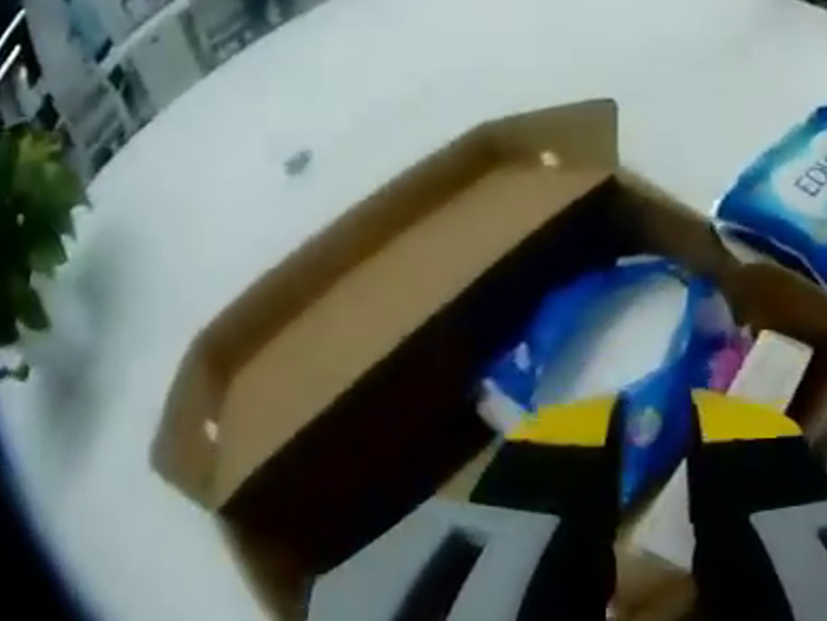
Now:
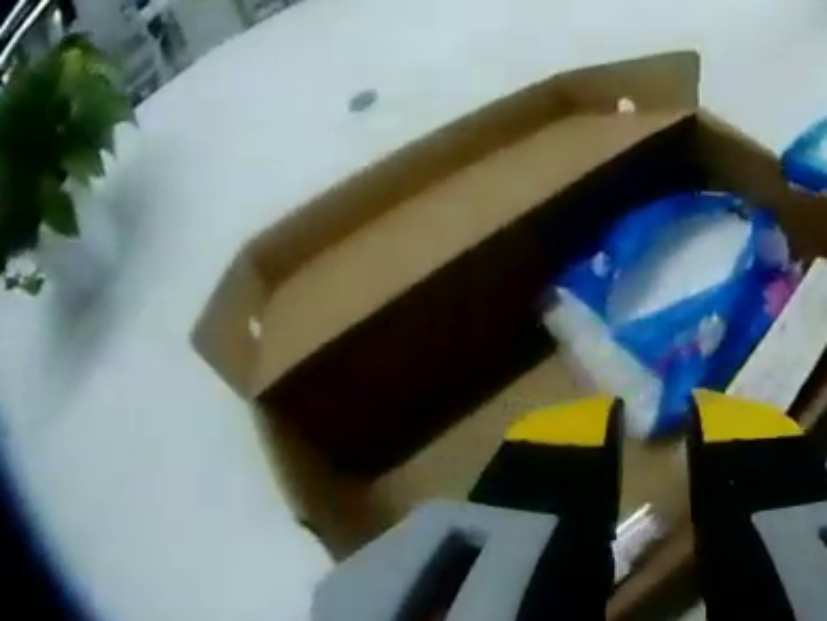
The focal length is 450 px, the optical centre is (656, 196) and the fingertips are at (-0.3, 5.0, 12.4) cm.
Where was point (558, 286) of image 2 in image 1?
[487, 376]
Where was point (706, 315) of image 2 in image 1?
[640, 407]
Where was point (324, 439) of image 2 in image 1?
[291, 536]
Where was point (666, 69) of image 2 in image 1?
[584, 120]
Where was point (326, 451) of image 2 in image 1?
[295, 549]
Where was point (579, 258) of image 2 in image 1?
[503, 347]
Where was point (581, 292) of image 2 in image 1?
[506, 387]
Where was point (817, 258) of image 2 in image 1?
[763, 329]
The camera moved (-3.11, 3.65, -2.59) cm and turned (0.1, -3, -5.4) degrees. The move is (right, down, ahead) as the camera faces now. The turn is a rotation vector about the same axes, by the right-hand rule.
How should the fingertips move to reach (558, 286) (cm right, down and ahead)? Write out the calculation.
In image 1: (487, 376)
Lens distortion: too large to triangulate
Depth by eye ~ 23.5 cm
Right of the camera ~ -5.3 cm
Down from the camera ~ 4.8 cm
From the fingertips = (right, down, depth) - fingertips = (-5.3, 4.8, 23.5) - (-0.3, 5.0, 12.4) = (-5.0, -0.2, 11.1) cm
Between the fingers? no
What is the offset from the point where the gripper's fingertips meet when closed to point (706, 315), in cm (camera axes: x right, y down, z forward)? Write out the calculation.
In image 1: (640, 407)
Lens distortion: too large to triangulate
Depth by eye ~ 21.3 cm
Right of the camera ~ 2.5 cm
Down from the camera ~ 5.8 cm
From the fingertips = (right, down, depth) - fingertips = (2.5, 5.8, 21.3) - (-0.3, 5.0, 12.4) = (2.8, 0.8, 8.9) cm
Between the fingers? no
